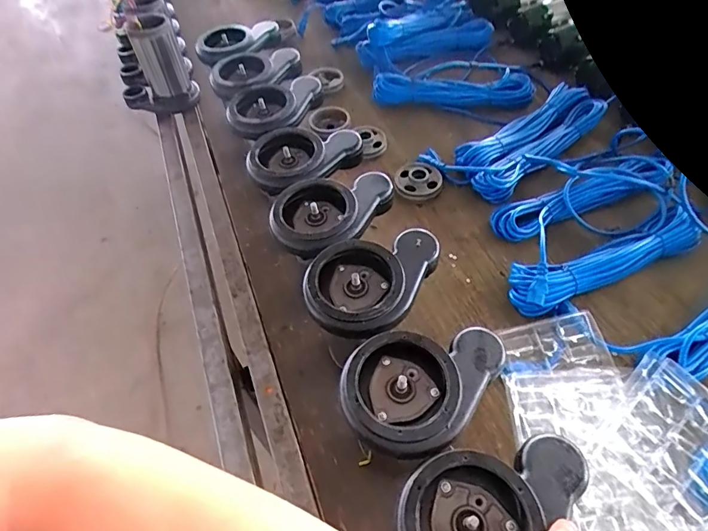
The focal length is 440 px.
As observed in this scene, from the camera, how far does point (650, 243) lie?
0.70 metres

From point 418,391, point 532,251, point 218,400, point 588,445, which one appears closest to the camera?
point 418,391

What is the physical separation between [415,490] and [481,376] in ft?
0.41

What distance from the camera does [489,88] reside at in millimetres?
1003

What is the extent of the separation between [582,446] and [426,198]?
489 millimetres

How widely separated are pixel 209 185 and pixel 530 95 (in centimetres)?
74.7

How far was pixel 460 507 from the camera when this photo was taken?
1.215ft

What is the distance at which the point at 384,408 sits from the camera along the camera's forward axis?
43.0 cm

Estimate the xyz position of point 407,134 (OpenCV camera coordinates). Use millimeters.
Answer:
(118, -290, 967)

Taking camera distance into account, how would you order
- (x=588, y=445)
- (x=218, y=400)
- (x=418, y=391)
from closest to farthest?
1. (x=418, y=391)
2. (x=588, y=445)
3. (x=218, y=400)

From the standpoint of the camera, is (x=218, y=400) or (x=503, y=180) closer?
(x=218, y=400)

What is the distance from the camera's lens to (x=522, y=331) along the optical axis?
59.9cm

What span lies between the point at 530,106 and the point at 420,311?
1.977 ft

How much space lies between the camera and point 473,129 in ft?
3.28

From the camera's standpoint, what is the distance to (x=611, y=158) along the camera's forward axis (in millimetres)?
855

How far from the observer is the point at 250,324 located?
0.66 meters

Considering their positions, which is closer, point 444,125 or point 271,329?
point 271,329

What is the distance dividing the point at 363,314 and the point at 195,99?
0.90 m

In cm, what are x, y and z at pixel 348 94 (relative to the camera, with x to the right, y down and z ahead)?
(-1.4, -43.4, 111.1)

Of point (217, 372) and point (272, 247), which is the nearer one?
point (217, 372)

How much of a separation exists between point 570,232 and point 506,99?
391 millimetres

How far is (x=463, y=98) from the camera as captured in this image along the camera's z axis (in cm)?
100.1

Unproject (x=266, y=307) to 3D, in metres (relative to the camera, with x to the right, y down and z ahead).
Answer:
(-0.144, 0.069, 0.719)
